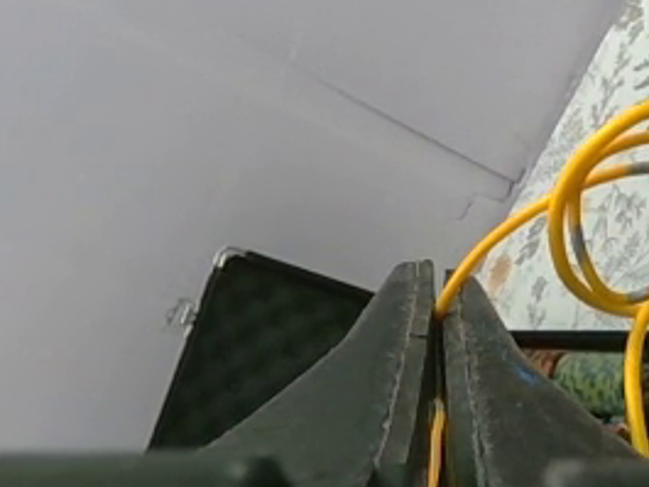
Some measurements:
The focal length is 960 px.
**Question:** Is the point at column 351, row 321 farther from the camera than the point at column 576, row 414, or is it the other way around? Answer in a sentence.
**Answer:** Out of the point at column 351, row 321 and the point at column 576, row 414, the one further from the camera is the point at column 351, row 321.

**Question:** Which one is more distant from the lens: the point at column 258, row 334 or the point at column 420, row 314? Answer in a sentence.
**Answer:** In terms of distance to the camera, between the point at column 258, row 334 and the point at column 420, row 314 the larger belongs to the point at column 258, row 334.

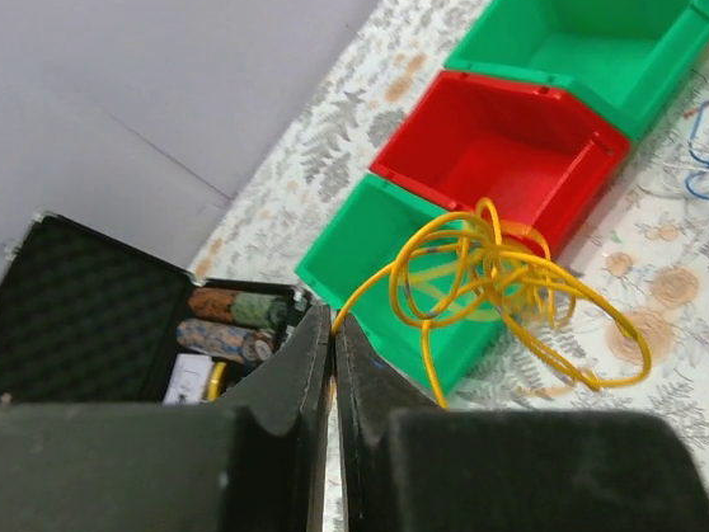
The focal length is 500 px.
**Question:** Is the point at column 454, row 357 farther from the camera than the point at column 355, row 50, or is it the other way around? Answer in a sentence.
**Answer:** Out of the point at column 454, row 357 and the point at column 355, row 50, the one further from the camera is the point at column 355, row 50.

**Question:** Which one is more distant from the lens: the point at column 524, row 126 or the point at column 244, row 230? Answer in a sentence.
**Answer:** In terms of distance to the camera, between the point at column 524, row 126 and the point at column 244, row 230 the larger belongs to the point at column 244, row 230.

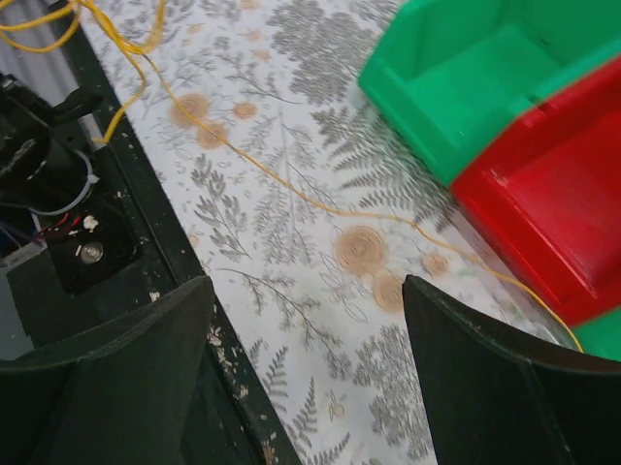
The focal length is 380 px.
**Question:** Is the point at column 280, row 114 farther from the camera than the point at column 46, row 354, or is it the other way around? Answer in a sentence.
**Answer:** Out of the point at column 280, row 114 and the point at column 46, row 354, the one further from the camera is the point at column 280, row 114.

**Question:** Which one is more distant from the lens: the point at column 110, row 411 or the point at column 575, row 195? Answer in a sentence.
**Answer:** In terms of distance to the camera, between the point at column 110, row 411 and the point at column 575, row 195 the larger belongs to the point at column 575, row 195.

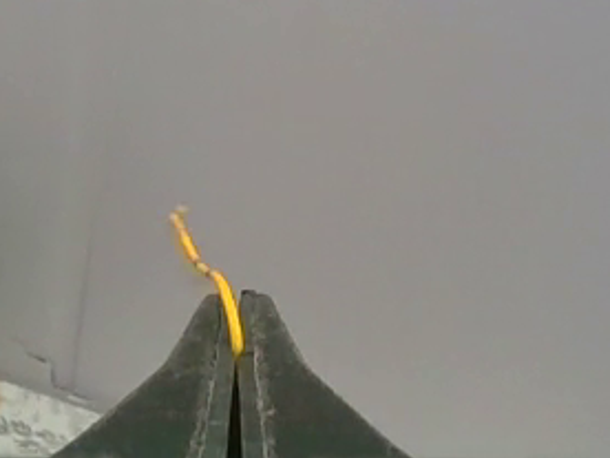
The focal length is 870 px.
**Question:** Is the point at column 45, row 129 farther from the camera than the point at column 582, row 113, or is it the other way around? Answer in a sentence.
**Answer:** Out of the point at column 45, row 129 and the point at column 582, row 113, the one further from the camera is the point at column 45, row 129.

